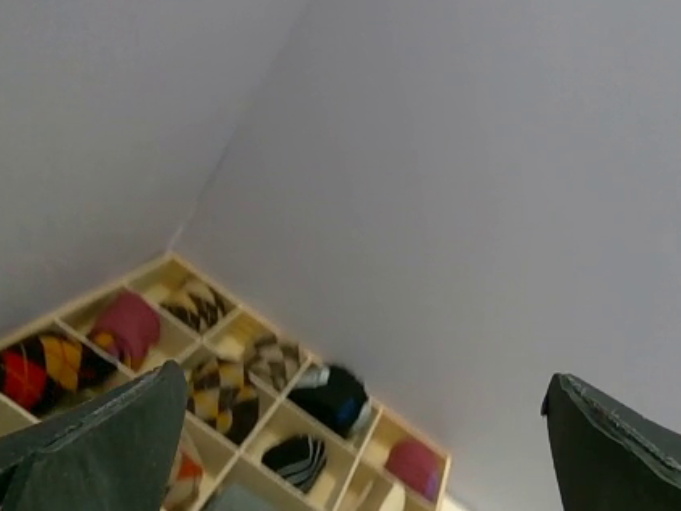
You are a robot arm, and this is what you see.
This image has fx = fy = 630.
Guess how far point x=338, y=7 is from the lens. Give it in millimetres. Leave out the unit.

682

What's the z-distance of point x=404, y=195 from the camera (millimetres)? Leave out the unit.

717

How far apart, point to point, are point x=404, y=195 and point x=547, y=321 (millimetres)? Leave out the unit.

218

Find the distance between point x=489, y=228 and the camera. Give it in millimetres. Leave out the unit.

695

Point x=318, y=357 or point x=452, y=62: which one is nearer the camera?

point x=452, y=62

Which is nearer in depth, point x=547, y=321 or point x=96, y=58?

point x=96, y=58

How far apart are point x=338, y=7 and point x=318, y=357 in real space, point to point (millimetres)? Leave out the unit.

409

